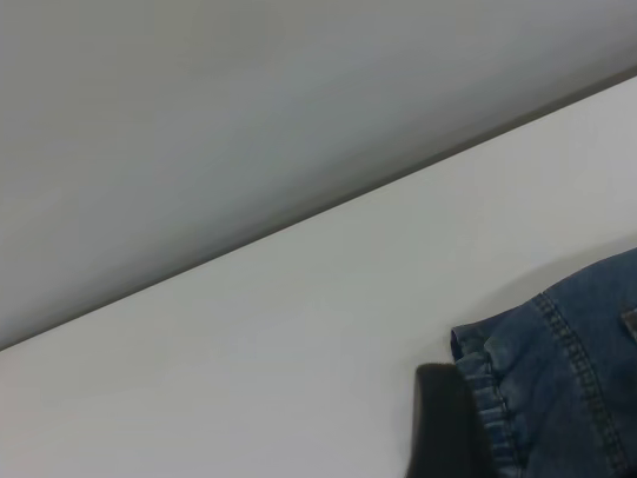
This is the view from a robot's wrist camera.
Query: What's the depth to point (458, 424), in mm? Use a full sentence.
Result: Point (458, 424) lies at roughly 103 millimeters from the camera.
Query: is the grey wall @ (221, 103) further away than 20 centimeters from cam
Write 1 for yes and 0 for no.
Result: 1
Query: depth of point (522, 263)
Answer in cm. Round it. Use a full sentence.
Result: Point (522, 263) lies at roughly 49 centimeters from the camera.
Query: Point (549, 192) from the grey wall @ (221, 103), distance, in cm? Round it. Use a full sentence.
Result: The actual distance between point (549, 192) and the grey wall @ (221, 103) is close to 24 centimeters.
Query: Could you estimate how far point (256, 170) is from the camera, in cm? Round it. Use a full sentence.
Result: In camera coordinates, point (256, 170) has a depth of 57 centimeters.
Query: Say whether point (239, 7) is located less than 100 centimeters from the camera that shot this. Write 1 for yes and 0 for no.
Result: 1
